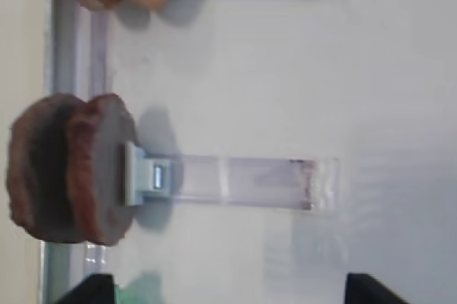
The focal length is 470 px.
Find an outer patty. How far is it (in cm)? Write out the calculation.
Pixel: (41, 208)
Edges: (45, 98), (46, 240)
Size in the image = √((46 - 45)² + (240 - 98)²) = 142 px
Actual size ≈ 8.1 cm
Distance = focal length × actual size / size in the image = 470 × 8.1 / 142 = 26.8 cm
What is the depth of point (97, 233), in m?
0.260
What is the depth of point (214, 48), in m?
0.332
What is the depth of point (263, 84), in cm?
33.0
